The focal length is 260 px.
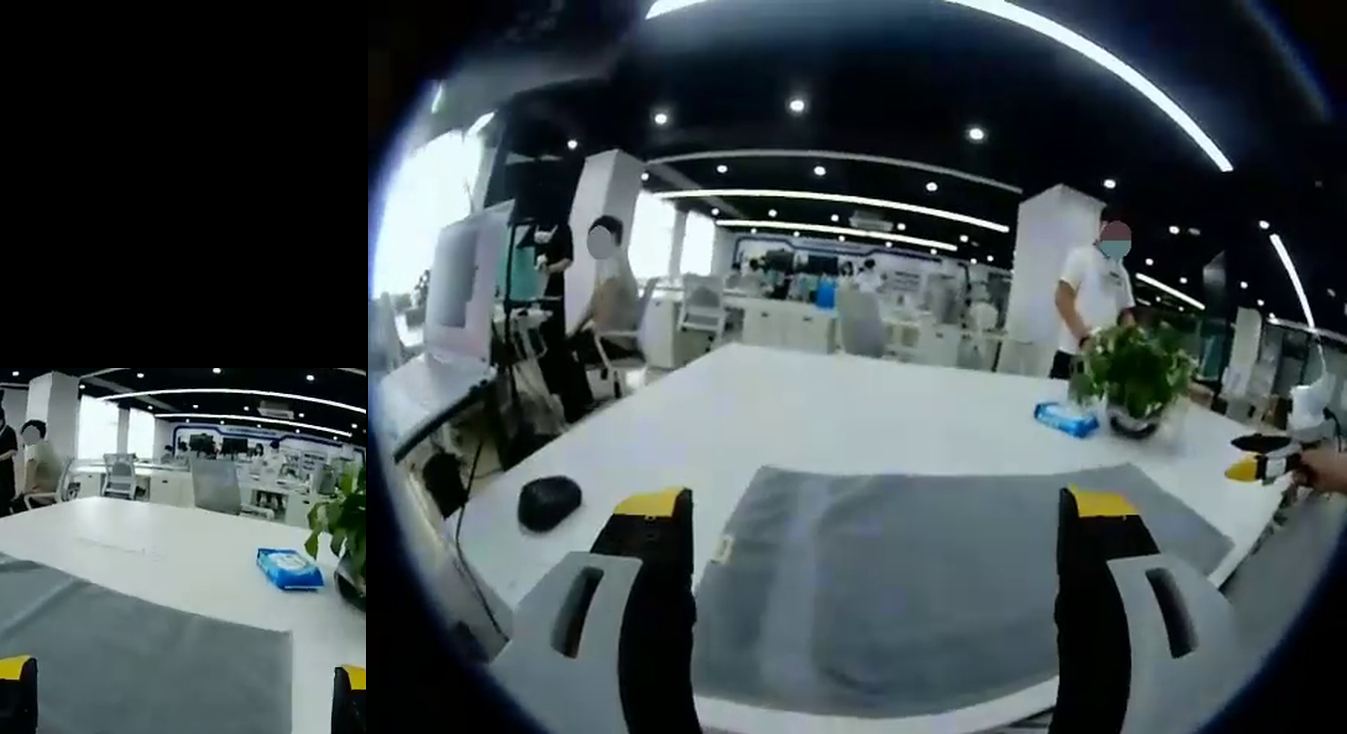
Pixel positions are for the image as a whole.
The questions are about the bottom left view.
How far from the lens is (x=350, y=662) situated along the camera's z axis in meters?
0.296

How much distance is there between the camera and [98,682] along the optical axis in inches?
10.13

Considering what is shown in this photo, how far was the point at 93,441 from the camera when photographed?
196.15 inches

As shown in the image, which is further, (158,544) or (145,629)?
(158,544)

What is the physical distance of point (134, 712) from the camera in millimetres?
226

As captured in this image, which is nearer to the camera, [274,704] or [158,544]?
[274,704]

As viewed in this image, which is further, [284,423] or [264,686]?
[284,423]

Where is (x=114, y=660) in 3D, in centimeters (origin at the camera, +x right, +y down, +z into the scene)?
(-8.4, 13.6, 29.6)

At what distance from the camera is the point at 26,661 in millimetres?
87

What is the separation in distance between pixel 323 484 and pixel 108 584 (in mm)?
3327

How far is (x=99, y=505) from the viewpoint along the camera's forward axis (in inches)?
45.00

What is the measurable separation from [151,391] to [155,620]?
554.7cm

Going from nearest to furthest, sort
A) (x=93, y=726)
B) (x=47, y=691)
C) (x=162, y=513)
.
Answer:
(x=93, y=726) → (x=47, y=691) → (x=162, y=513)

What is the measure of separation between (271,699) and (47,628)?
31.1 centimetres

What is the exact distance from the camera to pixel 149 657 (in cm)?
30.8

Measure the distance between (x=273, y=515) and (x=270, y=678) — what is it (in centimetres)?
245.7

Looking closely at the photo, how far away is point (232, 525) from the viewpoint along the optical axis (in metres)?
0.974

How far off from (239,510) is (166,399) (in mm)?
4481

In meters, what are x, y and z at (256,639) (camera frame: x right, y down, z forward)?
(0.107, 0.129, 0.355)

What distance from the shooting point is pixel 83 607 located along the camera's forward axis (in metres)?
0.395

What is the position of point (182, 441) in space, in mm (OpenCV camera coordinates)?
(-10, -2353, 5273)

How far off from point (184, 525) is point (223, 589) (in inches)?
18.17

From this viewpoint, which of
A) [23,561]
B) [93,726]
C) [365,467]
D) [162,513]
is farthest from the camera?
[162,513]
